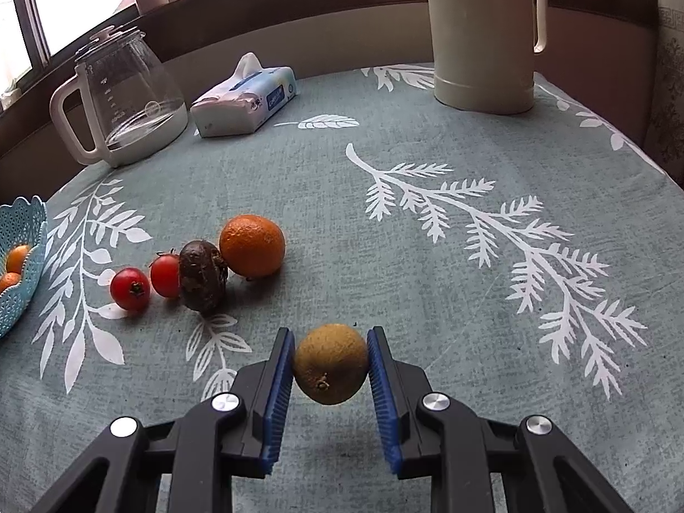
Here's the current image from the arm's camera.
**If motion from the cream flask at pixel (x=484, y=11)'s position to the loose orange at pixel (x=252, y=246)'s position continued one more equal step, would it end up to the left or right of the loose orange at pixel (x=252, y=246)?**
left

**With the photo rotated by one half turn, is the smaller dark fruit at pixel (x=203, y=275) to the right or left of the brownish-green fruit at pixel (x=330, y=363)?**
right

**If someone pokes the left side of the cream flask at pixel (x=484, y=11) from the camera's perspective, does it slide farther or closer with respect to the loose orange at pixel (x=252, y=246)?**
farther

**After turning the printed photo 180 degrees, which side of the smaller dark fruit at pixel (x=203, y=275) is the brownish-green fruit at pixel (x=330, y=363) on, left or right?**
left

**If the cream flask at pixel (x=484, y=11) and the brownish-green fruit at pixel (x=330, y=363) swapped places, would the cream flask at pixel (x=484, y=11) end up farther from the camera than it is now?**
no

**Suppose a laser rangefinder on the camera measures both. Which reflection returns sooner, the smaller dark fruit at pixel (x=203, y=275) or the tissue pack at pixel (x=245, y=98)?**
the smaller dark fruit

